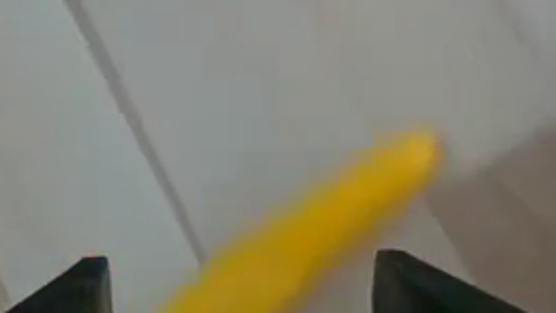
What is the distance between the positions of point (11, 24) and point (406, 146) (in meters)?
0.097

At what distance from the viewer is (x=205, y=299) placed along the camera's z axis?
0.126 meters

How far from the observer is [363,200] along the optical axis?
128 millimetres

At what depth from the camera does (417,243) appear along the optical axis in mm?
131

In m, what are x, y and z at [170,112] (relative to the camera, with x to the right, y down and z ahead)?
(-0.023, -0.009, 0.147)

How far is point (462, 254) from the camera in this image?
0.424 feet

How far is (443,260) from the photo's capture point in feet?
0.425

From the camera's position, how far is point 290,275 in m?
0.126

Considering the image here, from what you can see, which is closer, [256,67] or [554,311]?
[554,311]

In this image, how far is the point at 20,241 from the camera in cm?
15.0

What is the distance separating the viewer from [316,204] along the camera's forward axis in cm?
12.9

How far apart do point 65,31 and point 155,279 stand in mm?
62

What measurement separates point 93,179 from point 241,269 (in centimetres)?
4.3

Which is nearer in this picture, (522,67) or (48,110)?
(522,67)

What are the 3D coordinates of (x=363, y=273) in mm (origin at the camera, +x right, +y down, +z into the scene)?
(15, 22, 132)

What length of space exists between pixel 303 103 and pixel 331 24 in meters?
0.017

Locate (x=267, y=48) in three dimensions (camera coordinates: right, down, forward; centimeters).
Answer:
(-0.3, -2.2, 14.5)

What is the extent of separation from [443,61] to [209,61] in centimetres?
4.7

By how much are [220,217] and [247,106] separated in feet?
0.077

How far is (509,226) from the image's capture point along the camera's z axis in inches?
5.05
